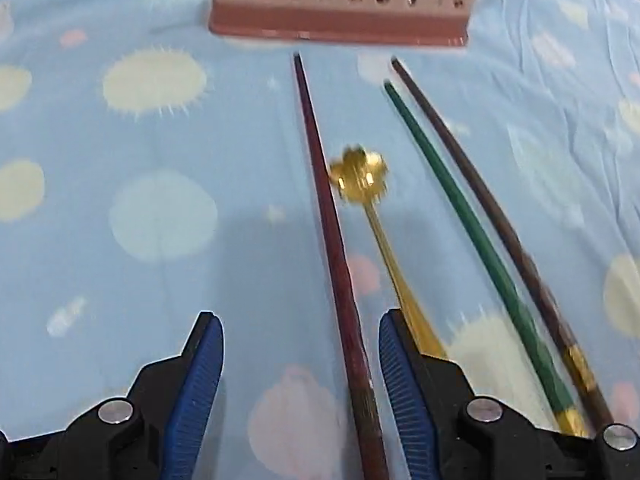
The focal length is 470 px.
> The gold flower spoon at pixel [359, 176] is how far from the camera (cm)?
approximately 21.5 cm
